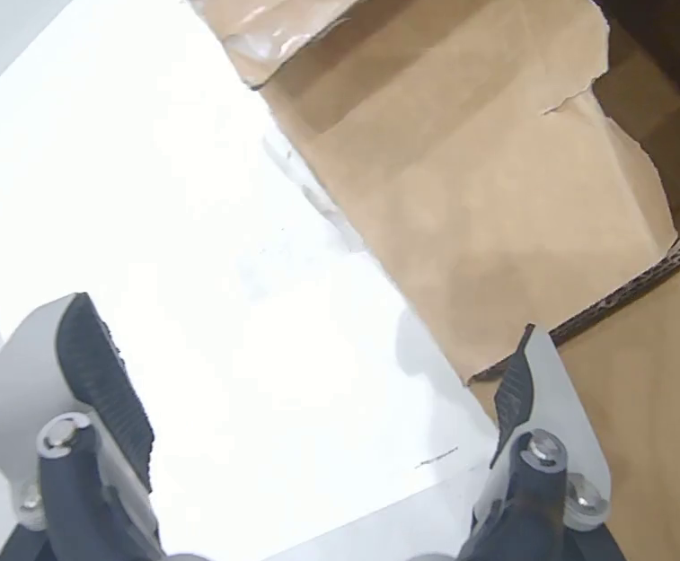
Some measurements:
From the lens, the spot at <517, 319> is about 16.6cm away.
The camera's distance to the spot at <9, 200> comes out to 45.1cm.
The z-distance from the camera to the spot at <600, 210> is 16.1cm.
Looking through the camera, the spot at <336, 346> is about 34.9cm away.
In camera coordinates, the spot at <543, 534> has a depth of 7.1cm.
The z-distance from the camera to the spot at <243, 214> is 37.8cm.
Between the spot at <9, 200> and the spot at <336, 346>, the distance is 40.4cm.
